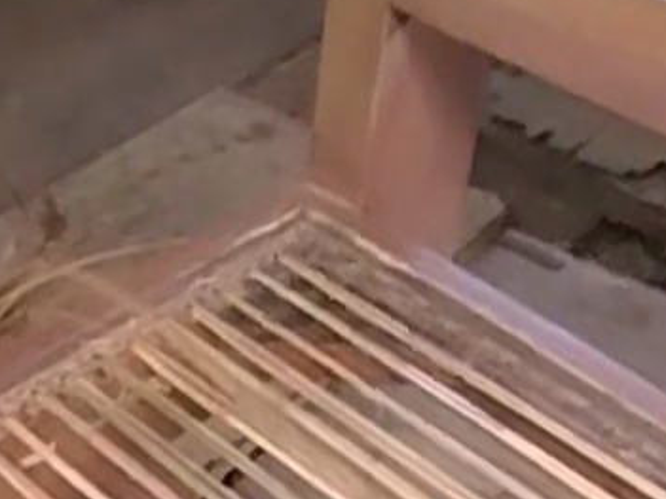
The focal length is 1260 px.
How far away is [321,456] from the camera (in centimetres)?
47.5

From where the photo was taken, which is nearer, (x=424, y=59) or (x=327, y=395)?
(x=327, y=395)

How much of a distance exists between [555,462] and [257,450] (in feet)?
0.362

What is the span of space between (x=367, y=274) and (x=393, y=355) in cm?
5.9

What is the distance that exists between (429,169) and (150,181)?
2.854 feet

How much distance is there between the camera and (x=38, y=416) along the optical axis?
0.475 m

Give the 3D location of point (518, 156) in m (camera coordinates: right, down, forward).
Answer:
(0.209, -0.104, 1.429)

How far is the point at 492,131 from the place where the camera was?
143.0 centimetres

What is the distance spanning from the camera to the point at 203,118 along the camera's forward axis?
5.034 ft

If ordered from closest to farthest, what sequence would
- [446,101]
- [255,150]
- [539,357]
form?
[539,357], [446,101], [255,150]

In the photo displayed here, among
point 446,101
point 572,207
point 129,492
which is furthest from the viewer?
point 572,207

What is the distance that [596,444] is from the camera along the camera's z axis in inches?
19.09

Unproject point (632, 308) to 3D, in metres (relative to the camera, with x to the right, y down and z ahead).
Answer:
(0.300, 0.059, 1.280)

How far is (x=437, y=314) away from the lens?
53.7cm

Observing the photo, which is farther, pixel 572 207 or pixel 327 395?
pixel 572 207

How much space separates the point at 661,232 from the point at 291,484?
94.2cm

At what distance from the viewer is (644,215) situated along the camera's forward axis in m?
1.310

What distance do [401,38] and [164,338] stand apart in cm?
15.9

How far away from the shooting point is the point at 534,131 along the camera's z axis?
1.413 m

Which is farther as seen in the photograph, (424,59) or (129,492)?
(424,59)

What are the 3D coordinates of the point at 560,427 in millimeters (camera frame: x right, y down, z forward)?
(87, 69, 490)

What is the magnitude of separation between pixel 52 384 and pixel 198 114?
1059mm

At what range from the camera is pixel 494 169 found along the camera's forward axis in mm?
1446
